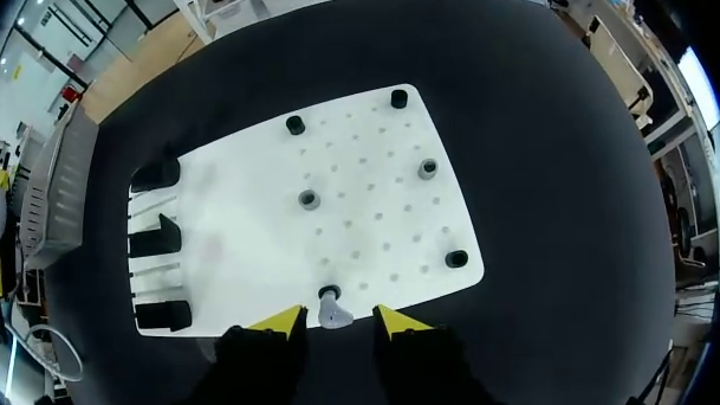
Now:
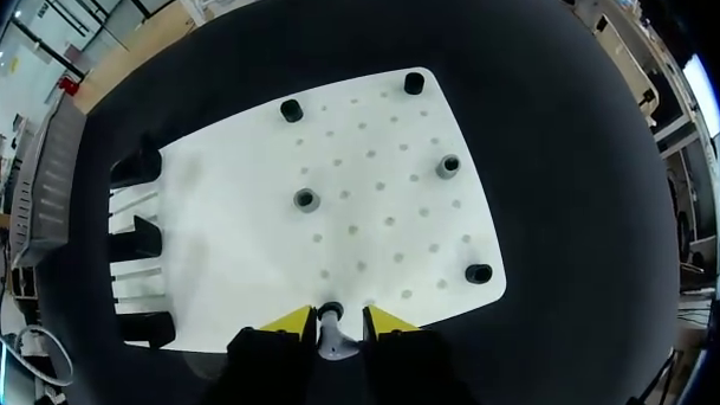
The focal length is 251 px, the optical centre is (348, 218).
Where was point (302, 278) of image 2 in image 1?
[305, 265]
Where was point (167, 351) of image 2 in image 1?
[181, 338]
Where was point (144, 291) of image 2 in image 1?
[162, 285]
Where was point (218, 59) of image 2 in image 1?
[227, 77]
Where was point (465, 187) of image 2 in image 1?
[443, 186]
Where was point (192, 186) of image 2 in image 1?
[208, 190]
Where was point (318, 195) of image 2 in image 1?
[319, 196]
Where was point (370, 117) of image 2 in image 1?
[362, 129]
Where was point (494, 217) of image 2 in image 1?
[471, 211]
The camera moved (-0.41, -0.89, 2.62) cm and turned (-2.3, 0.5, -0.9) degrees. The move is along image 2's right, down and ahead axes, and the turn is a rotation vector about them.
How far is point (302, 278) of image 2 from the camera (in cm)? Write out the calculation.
In image 1: (305, 265)
Lens distortion: small
With the camera's turn undone = (305, 265) rotated by (2.3, -0.5, 0.9) degrees = (302, 254)
Disparity in y = 254 - 278 = -24 px
Pixels from centre = 254 - 218 = 36 px
Depth = (focal length * move down - pixels from centre * move ahead) / disparity = (251 * (-0.89) - 36 * 2.62) / (-24) = (-223.39 - 94.32) / (-24) = -317.71 / (-24) = 13.2 cm
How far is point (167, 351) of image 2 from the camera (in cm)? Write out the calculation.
In image 1: (181, 338)
Lens distortion: too large to triangulate
Estimated depth ~ 13.4 cm
